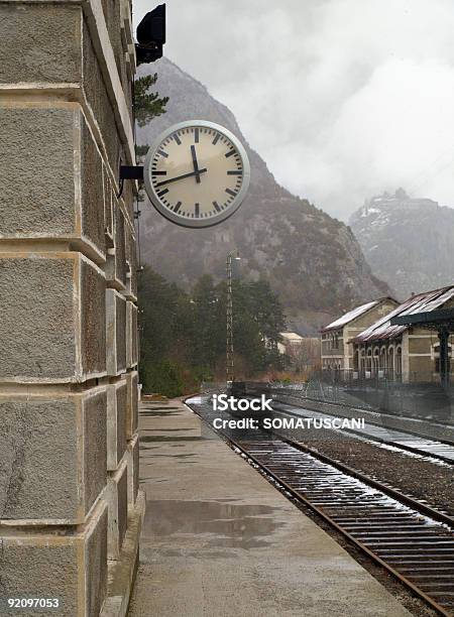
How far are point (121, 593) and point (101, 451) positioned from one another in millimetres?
1014

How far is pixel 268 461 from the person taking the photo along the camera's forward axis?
21297mm

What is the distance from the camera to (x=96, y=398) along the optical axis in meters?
3.94

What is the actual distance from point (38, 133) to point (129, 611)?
4115 mm

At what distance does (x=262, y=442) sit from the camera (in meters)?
26.7

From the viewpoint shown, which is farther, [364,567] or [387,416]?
[387,416]

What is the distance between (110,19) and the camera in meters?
5.38

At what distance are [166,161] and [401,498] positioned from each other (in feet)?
32.2

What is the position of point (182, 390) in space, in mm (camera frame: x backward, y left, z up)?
(-62750, 3136, -5743)

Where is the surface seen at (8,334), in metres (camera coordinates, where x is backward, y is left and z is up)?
(-3.38, 0.82, -0.10)

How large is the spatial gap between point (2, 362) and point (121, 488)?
2.55 metres

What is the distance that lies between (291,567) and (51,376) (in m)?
5.65

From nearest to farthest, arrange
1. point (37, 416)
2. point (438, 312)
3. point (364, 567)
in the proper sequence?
point (37, 416), point (364, 567), point (438, 312)

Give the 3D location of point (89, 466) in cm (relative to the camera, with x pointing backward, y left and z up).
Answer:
(-363, 56, -64)

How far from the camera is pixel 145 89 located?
30.0 m

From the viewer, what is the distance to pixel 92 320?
385 centimetres

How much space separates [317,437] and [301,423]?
524cm

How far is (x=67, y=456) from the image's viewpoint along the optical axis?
3363 millimetres

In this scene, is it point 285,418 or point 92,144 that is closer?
point 92,144

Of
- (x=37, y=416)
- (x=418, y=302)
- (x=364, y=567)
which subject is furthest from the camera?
(x=418, y=302)

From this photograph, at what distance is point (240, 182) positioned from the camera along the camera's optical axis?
6.67 m

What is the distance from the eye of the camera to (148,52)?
28.0 feet

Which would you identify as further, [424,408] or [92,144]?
[424,408]
